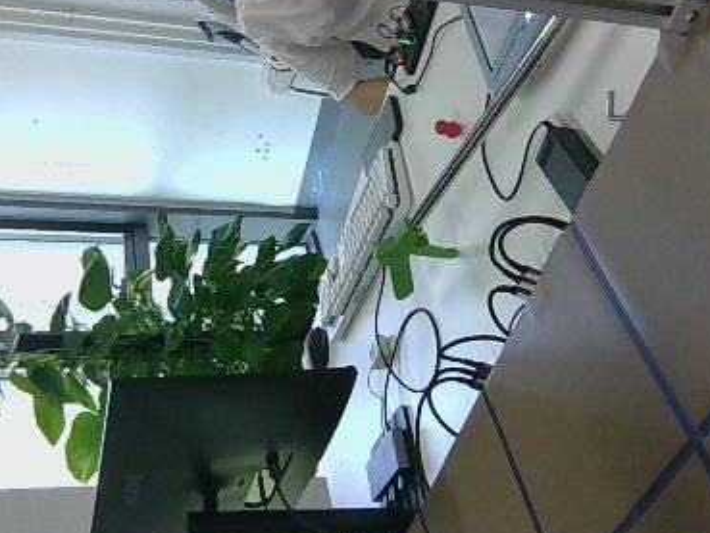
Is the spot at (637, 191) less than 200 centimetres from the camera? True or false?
true
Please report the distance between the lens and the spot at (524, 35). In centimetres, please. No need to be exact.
97
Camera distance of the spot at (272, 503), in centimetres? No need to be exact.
139
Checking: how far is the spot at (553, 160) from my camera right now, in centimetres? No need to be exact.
93
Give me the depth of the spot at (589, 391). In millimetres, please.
778
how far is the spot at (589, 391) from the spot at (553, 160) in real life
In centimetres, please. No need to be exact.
27
